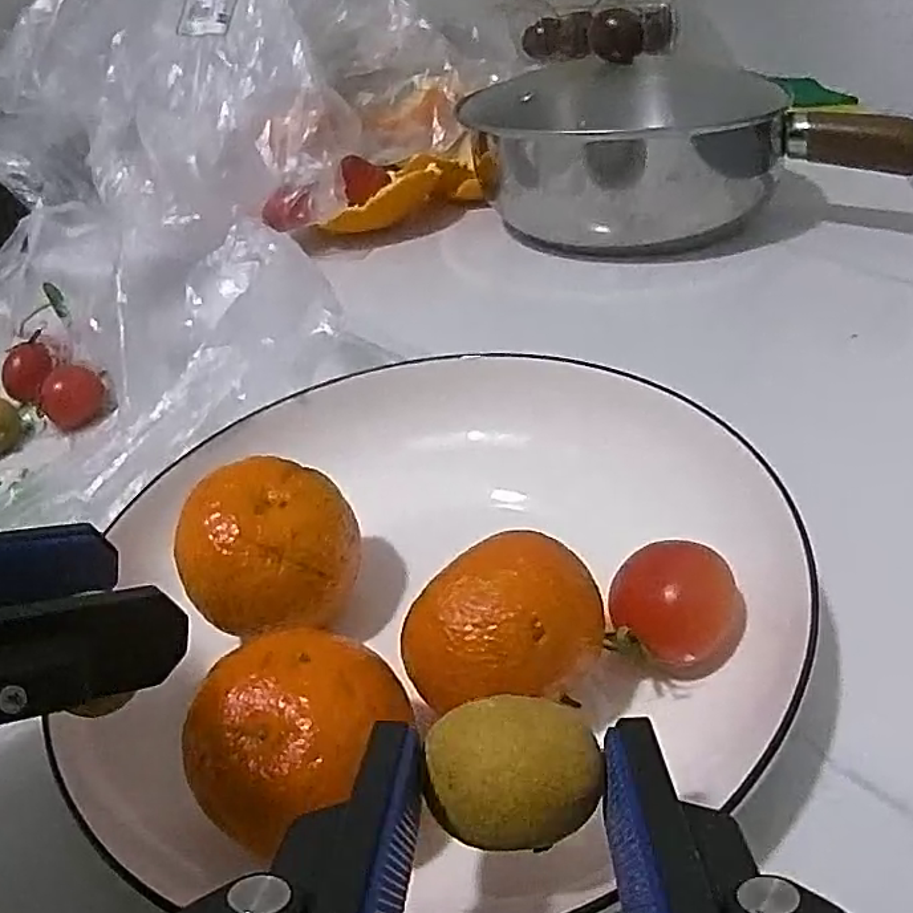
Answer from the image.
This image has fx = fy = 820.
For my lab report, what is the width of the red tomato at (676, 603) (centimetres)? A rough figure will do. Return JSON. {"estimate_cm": 3}
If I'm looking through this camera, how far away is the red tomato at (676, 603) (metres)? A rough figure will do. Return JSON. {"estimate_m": 0.17}
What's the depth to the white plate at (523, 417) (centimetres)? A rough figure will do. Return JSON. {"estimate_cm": 24}
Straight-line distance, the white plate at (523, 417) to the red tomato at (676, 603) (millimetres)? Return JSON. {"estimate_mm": 90}
